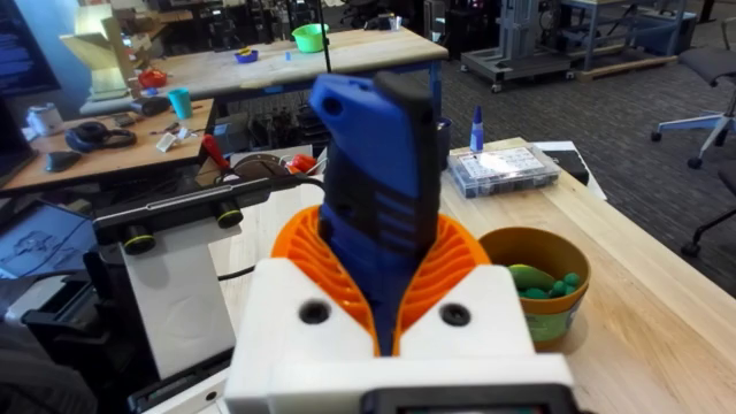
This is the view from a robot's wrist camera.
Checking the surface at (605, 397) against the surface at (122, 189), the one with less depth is the surface at (605, 397).
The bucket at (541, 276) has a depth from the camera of 0.506 m.
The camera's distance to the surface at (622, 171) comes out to 2.261 m.
